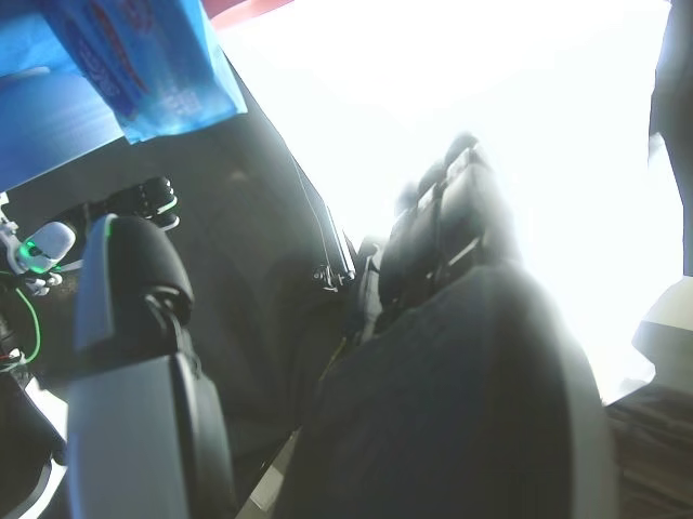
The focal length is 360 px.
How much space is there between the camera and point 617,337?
18.41 inches

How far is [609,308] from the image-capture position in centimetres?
46.5

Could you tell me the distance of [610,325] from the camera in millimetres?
466

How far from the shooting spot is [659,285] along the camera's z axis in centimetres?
46.6
